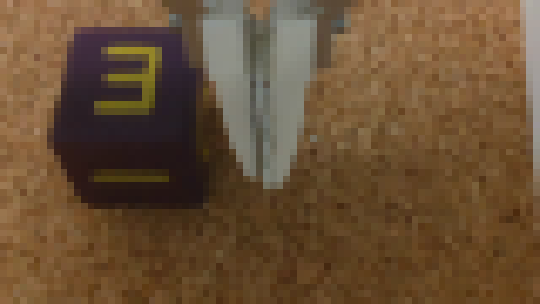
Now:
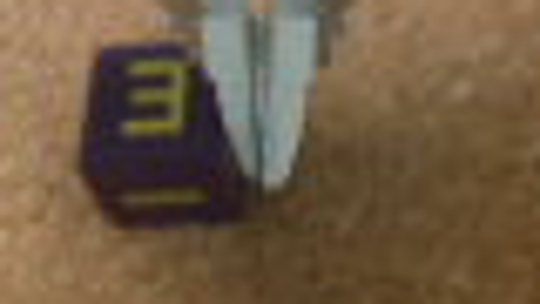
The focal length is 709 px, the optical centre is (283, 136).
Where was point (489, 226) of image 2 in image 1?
[258, 207]
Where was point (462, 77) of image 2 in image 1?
hidden
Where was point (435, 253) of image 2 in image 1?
[205, 230]
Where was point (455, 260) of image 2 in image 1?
[222, 236]
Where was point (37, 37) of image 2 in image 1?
out of view
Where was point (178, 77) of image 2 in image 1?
moved
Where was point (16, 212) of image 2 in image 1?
out of view
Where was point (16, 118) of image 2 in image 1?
out of view
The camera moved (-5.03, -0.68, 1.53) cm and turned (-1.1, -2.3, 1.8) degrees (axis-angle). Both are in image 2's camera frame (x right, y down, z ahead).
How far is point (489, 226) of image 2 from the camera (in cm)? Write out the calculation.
Same point in image 1: (258, 207)
Lens distortion: small
Corrected for the turn = (258, 207) rotated by (1.1, 2.3, -1.8) degrees = (289, 194)
Parallax in x = 289 − 489 = -200 px
Pixels from centre = 289 − 283 = 6 px
Depth = (focal length × move right − pixels from centre × move ahead) ÷ parallax = (709 × (-5.03) − 6 × 1.53) ÷ (-200) = (-3566.27 − 9.18) ÷ (-200) = -3575.45 ÷ (-200) = 17.9 cm
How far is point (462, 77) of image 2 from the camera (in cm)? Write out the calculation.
Same point in image 1: hidden, so can't triangulate
Estimated depth ≈ 20.4 cm
